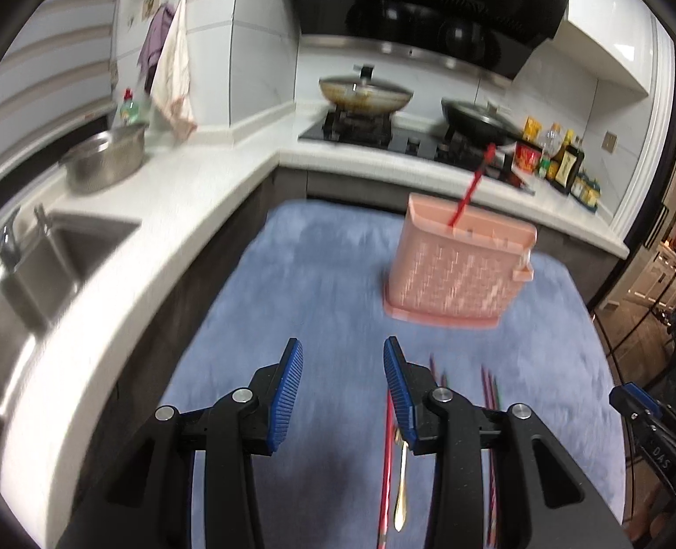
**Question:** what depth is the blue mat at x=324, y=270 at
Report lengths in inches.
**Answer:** Roughly 16 inches.

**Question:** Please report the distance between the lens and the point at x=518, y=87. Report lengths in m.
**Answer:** Roughly 0.77 meters.

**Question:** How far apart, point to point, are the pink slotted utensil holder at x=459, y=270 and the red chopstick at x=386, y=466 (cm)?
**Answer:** Roughly 23 centimeters.

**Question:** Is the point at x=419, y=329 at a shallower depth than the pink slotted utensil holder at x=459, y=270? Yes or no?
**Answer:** No.

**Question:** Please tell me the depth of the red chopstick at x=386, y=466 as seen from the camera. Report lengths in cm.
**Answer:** Roughly 21 centimeters.

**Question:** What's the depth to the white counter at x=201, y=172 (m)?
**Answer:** Roughly 0.50 meters.

